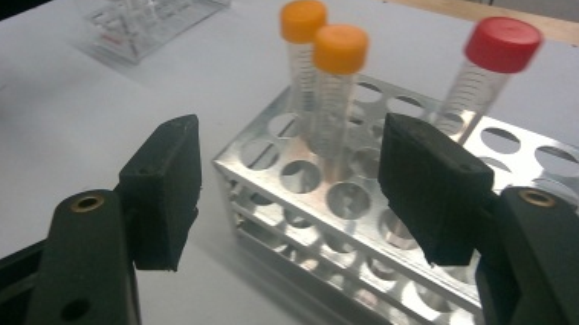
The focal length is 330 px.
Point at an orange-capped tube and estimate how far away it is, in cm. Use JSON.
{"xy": [339, 46], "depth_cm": 12.0}
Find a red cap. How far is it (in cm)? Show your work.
Position in the image: (504, 43)
Edges: (492, 70), (514, 20)
Size in pixels = √((514 - 492)² + (70 - 20)²) = 55 px
True size ≈ 1.9 cm
Distance from the camera = focal length × true size / size in pixels = 330 × 1.9 / 55 = 11.4 cm
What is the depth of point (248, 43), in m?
0.36
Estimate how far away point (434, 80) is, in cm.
30.8
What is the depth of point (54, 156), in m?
0.27
